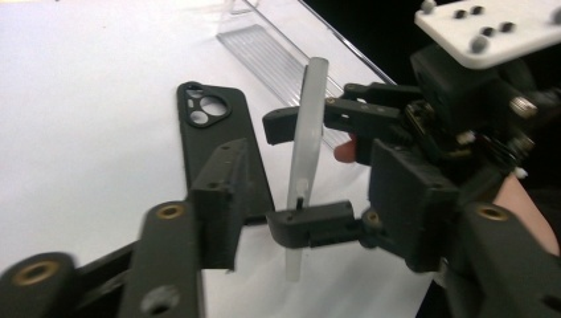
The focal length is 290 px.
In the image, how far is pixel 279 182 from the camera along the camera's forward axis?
302 millimetres

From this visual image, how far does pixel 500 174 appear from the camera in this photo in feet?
0.45

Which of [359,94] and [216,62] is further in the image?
[216,62]

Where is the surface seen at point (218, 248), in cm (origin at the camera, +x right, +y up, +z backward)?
(-1.7, -2.4, -7.9)

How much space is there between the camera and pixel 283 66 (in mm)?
413

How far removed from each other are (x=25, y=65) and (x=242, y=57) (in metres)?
0.23

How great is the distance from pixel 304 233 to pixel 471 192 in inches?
3.19

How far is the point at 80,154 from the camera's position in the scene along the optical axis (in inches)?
9.31

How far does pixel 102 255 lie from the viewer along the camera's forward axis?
0.672 feet

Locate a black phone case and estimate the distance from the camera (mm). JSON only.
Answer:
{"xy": [216, 133], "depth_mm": 291}

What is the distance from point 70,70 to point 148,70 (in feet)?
0.23

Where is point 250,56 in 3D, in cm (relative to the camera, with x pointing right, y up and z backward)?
(-4.1, 14.2, -39.7)

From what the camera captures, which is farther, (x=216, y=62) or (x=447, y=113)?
(x=216, y=62)

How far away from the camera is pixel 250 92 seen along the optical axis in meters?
0.36

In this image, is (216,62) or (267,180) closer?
(267,180)

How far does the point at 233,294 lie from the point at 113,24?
323 millimetres

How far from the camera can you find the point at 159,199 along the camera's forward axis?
24.2cm

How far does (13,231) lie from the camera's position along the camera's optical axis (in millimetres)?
193
